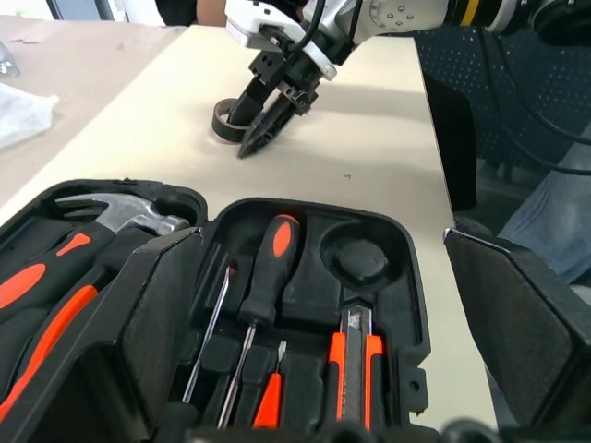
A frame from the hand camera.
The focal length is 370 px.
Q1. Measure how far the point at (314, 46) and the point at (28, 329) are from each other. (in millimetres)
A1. 278 mm

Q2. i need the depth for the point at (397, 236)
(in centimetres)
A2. 25.3 cm

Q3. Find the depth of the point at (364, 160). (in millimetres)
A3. 361 mm

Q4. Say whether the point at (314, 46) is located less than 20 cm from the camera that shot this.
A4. no

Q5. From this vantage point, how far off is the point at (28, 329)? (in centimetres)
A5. 19.9 cm

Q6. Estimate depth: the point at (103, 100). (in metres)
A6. 0.428 m

